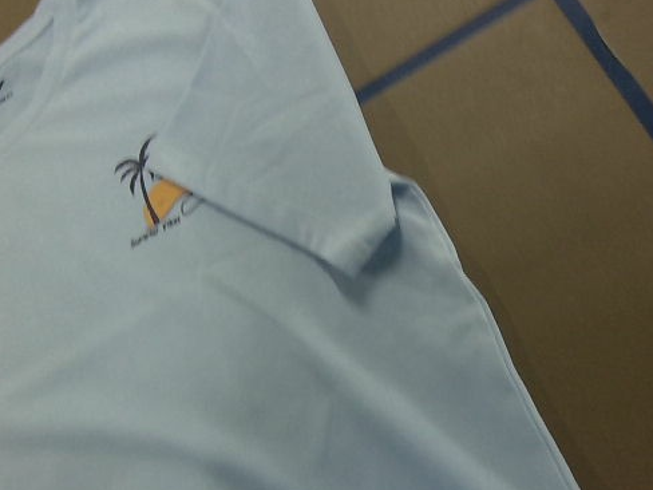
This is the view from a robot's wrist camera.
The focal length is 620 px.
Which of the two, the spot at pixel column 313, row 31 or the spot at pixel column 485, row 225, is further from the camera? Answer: The spot at pixel column 313, row 31.
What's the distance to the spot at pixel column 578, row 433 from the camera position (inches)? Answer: About 11.2 inches.
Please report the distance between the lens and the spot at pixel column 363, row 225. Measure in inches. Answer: About 13.6 inches.
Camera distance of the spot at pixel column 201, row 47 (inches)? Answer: About 16.6 inches.
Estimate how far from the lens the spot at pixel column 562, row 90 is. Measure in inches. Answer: About 12.9 inches.
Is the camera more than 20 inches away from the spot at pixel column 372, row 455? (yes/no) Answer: No.
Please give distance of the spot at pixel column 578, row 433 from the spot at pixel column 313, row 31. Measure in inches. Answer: About 10.7 inches.
